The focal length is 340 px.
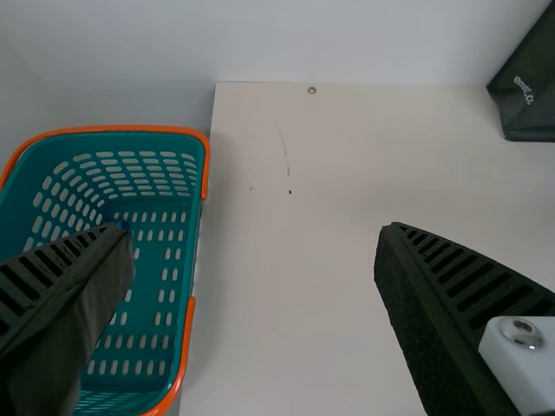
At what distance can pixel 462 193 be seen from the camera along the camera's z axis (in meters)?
0.500

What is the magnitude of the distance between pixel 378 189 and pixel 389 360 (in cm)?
23.2

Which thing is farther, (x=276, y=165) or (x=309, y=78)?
(x=309, y=78)

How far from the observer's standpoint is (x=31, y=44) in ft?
1.734

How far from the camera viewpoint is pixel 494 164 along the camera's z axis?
0.522 meters

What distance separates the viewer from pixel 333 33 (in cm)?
51.5

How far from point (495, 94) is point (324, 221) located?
37.8 cm

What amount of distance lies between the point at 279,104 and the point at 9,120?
18.39 inches

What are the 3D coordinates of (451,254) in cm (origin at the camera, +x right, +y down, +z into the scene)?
(4.8, 1.4, 9.3)

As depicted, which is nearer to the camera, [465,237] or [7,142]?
[465,237]

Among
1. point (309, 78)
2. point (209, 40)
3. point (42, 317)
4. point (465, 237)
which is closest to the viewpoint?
point (42, 317)

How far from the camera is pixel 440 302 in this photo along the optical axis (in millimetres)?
78

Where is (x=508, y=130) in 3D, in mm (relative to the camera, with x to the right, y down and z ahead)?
(369, -115, 535)

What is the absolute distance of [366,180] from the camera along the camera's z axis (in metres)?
0.508

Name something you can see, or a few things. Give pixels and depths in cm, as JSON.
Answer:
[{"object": "blue box", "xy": [151, 286], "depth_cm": 57.2}]

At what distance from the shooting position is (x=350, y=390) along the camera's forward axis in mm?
384

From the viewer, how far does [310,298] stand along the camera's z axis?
43.1cm

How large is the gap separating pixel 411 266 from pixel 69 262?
93 millimetres
